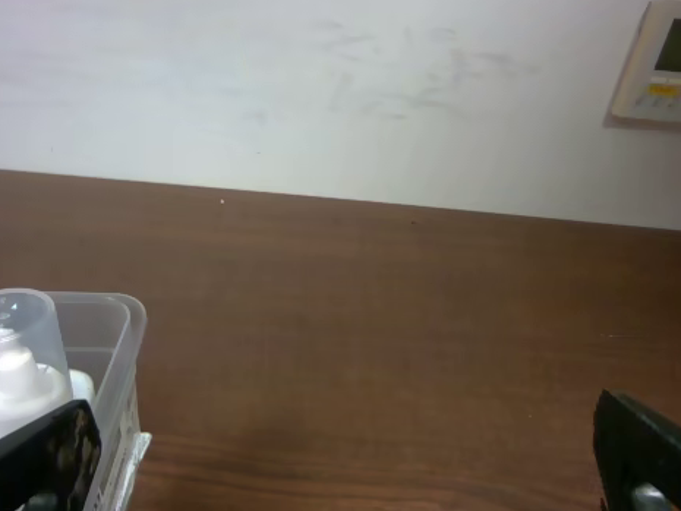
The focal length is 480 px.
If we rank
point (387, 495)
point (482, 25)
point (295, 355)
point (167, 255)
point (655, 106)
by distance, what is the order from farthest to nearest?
1. point (655, 106)
2. point (482, 25)
3. point (167, 255)
4. point (295, 355)
5. point (387, 495)

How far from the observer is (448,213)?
0.617 m

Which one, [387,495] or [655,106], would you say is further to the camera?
[655,106]

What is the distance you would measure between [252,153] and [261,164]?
1.9cm

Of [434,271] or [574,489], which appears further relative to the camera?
[434,271]

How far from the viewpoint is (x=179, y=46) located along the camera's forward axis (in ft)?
1.768

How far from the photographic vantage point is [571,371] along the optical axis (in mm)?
372

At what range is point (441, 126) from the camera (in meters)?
0.579

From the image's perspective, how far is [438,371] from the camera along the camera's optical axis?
0.356 metres

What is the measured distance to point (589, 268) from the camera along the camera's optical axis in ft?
1.708

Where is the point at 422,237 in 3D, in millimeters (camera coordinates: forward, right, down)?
(546, 93, -20)

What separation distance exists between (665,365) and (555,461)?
165 mm

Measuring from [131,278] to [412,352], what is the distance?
0.254 meters

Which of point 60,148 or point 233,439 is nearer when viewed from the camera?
point 233,439

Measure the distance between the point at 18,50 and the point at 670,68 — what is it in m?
0.748

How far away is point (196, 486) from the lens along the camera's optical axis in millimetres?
256

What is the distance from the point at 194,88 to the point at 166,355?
35.4 cm

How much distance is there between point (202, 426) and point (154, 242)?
0.248 metres

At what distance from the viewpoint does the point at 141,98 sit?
56.8cm

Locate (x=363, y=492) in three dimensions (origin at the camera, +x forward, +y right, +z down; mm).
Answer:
(264, 13, 132)

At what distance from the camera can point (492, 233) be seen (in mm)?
576

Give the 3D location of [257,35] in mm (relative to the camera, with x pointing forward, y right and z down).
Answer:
(533, -95, -249)

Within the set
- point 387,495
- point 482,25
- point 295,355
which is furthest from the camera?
point 482,25
